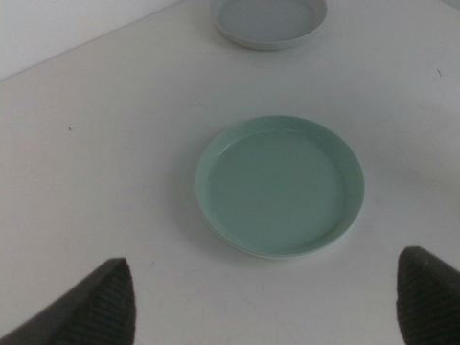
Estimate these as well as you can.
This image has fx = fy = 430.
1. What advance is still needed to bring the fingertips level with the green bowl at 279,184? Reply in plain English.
Along the gripper's pointing direction, the green bowl at 279,184 lies ahead of the fingertips by 349 mm.
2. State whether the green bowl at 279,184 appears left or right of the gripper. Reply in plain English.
The green bowl at 279,184 is positioned to the gripper's right.
